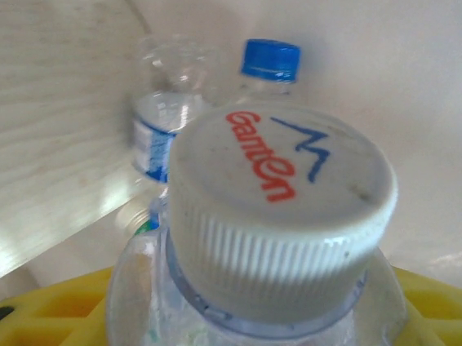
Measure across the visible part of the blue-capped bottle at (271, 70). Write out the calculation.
Actual span ~ 3.0 cm
Opposite edges: (241, 70), (298, 71)
Span in the image = sqrt((298 - 241)**2 + (71 - 70)**2) = 57 px
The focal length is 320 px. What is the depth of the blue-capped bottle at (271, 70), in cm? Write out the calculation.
Depth = focal length * actual span / span in the image = 320 * 3.0 / 57 = 16.8 cm
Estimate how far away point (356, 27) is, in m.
0.17
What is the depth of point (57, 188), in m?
0.20
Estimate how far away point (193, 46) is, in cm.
20.2
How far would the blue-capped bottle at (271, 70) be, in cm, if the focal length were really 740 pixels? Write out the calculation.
Depth = focal length * actual span / span in the image = 740 * 3.0 / 57 = 38.9 cm
